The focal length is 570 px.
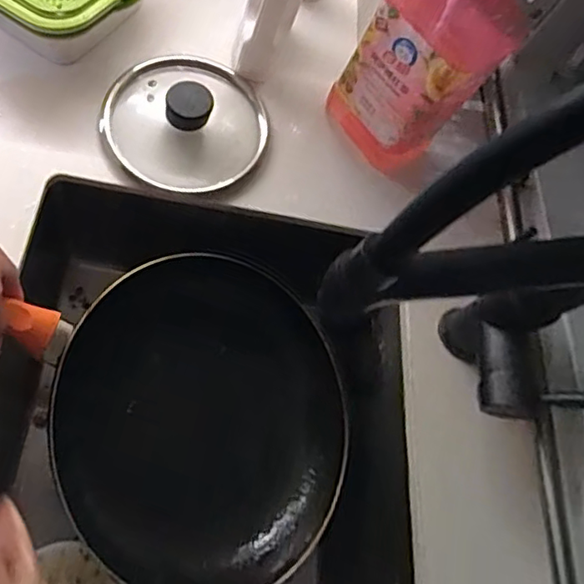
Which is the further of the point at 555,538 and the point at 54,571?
the point at 54,571

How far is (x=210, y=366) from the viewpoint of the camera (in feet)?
2.104

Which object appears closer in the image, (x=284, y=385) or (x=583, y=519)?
(x=583, y=519)

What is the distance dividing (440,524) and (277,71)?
1.620 ft

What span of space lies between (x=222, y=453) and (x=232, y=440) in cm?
1.6

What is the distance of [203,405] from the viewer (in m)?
0.632

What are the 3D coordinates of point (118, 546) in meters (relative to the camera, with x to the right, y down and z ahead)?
(-0.163, 0.223, 0.565)

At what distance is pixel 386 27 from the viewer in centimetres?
53.6

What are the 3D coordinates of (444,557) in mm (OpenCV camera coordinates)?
(125, 230, 656)

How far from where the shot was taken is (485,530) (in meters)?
0.642

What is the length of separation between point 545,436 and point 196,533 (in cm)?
31.0

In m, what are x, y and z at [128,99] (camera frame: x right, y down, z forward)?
(-0.189, -0.223, 0.621)

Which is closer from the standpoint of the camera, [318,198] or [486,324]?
[486,324]

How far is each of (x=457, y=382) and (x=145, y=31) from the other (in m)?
0.528

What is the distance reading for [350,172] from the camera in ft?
2.188

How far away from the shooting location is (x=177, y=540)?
584mm

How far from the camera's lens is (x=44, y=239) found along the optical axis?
0.742 m

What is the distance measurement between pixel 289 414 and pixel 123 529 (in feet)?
0.634

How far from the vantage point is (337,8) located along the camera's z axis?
763 mm

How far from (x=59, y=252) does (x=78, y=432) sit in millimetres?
269

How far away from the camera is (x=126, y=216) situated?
75.0cm
